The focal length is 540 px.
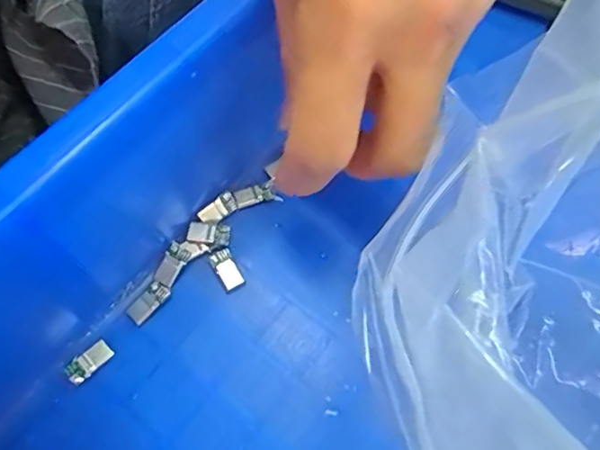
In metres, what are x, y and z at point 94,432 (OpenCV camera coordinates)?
(-0.067, 0.067, 0.175)

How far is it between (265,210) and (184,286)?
0.139 ft

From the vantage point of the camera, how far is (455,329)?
0.180 m

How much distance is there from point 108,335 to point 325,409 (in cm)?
7.9

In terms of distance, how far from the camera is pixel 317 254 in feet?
0.664

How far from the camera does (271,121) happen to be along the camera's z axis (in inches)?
7.93

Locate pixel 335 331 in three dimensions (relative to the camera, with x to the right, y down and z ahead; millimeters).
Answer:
(13, 37, 188)

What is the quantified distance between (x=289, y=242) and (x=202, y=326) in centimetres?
4.4

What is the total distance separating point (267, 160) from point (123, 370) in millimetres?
94

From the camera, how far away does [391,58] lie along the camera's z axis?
0.463ft

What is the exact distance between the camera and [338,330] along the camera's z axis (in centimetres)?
18.8

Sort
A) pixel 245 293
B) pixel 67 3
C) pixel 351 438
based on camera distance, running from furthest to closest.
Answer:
1. pixel 67 3
2. pixel 245 293
3. pixel 351 438

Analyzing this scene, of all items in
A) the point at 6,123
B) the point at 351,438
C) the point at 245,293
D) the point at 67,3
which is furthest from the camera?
the point at 6,123

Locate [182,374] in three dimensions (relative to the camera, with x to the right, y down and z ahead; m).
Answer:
(-0.040, 0.051, 0.184)

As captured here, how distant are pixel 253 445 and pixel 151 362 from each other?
4.5 centimetres

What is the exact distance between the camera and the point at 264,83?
0.189 meters

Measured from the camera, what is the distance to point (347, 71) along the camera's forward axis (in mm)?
137

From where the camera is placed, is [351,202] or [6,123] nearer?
[351,202]

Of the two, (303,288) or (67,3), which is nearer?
(303,288)

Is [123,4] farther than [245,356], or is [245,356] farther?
[123,4]

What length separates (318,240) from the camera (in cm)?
20.5

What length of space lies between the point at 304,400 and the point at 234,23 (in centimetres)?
12.4

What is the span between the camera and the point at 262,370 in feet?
0.603
